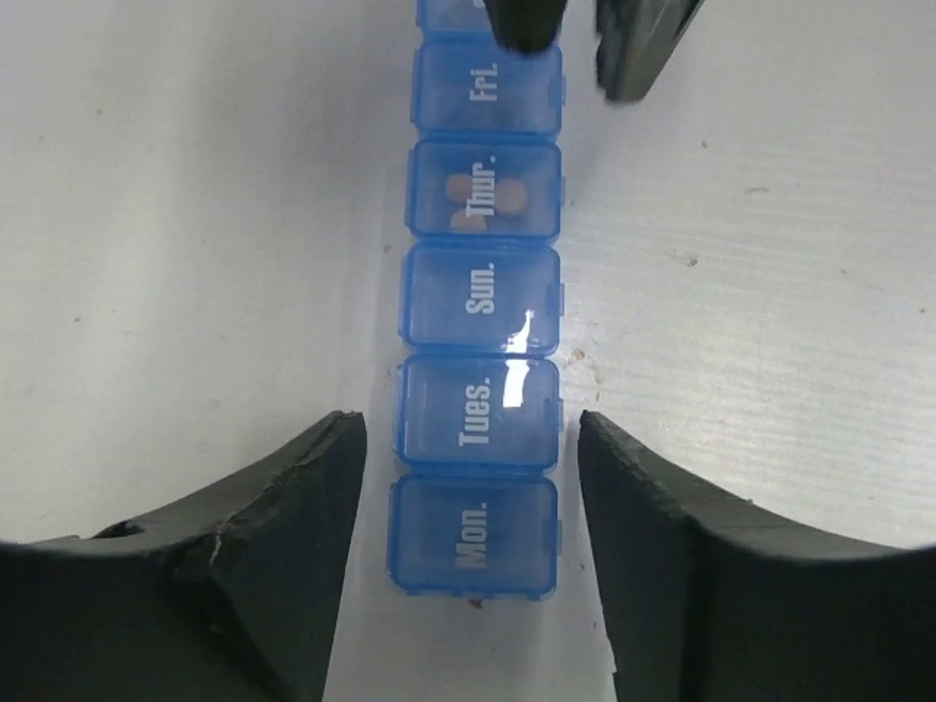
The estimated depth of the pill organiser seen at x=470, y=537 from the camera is 5.3 inches.
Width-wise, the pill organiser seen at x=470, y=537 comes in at 1.1 inches.
